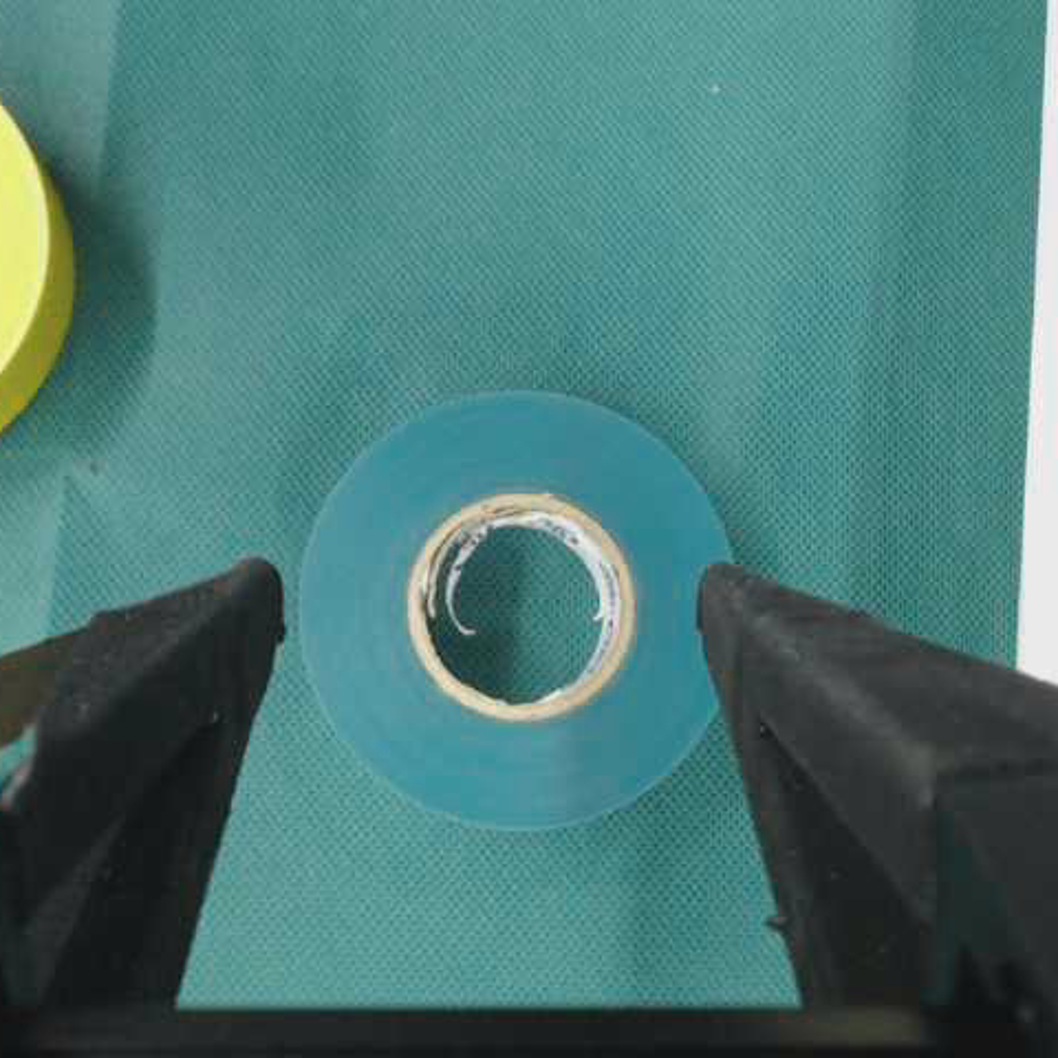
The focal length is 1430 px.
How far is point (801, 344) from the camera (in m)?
0.259
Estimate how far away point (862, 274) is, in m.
0.261
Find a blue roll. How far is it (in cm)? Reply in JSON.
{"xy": [554, 463], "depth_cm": 23.5}
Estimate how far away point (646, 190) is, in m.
0.260
